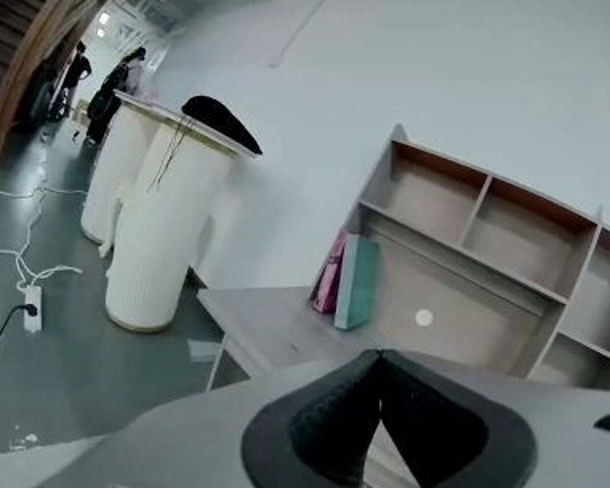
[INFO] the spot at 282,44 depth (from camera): 1.29 m
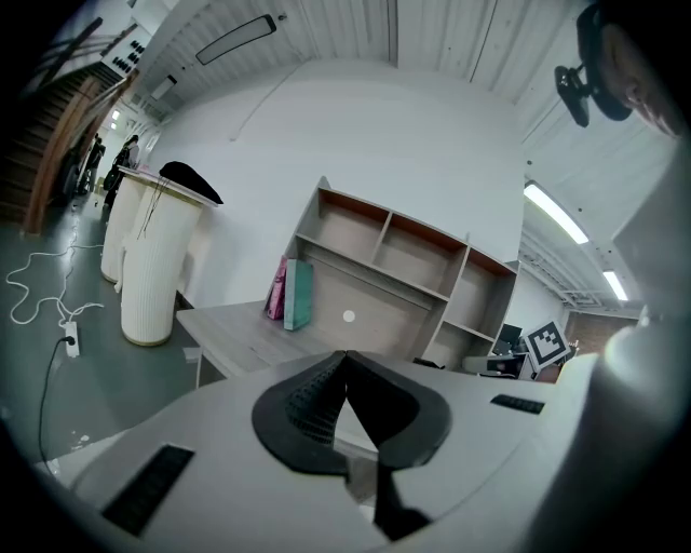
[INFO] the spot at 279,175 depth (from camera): 0.80 m
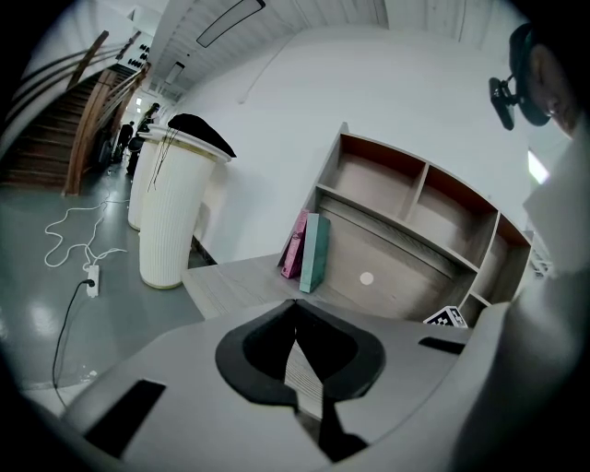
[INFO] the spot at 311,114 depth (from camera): 0.61 m
